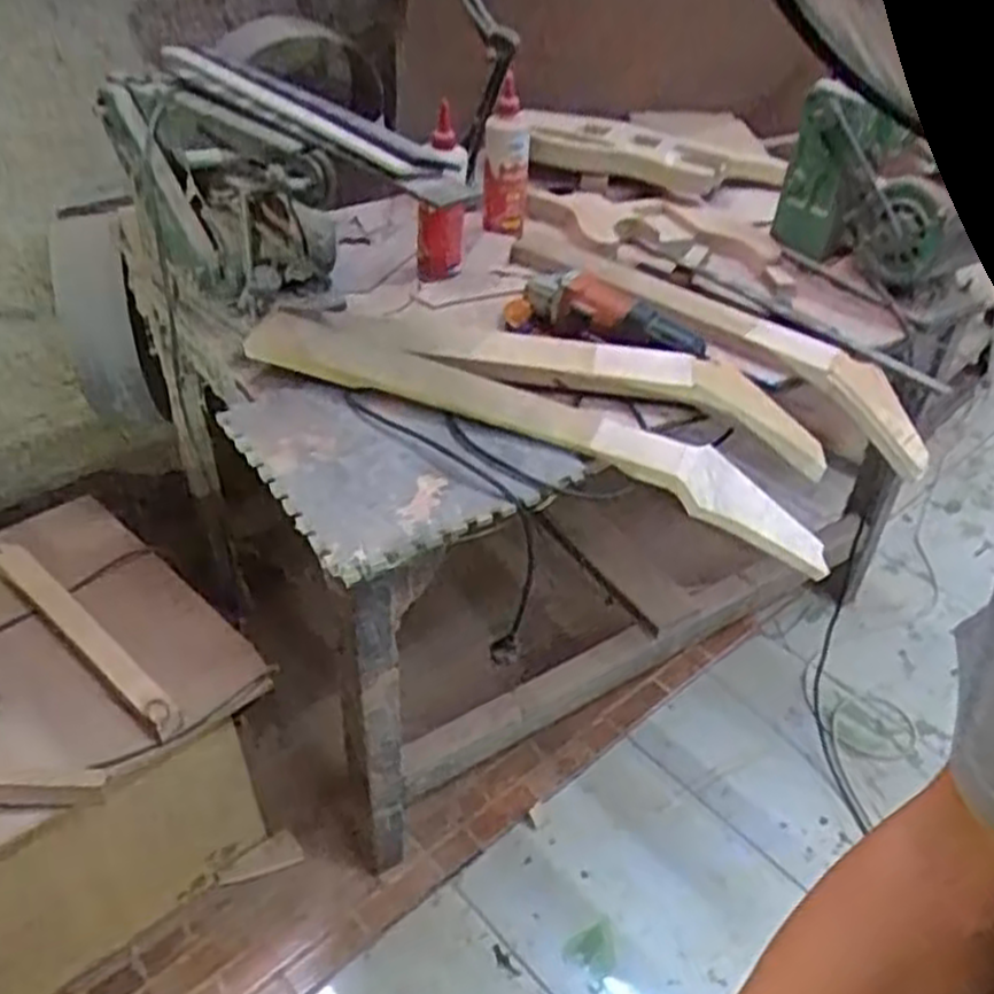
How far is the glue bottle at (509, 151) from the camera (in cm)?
144.5
